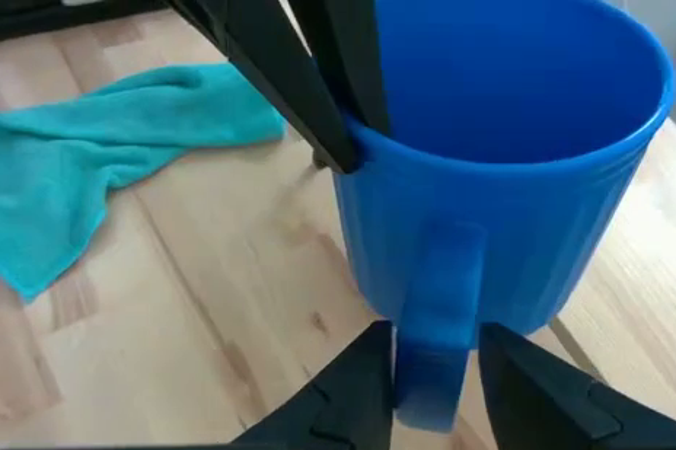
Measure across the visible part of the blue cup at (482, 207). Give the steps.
True size ≈ 5.9 cm
Edges: (348, 174), (599, 236)
Size in pixels = √((599 − 348)² + (236 − 174)²) = 259 px
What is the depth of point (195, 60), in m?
0.459
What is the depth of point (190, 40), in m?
0.469
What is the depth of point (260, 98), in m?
0.426
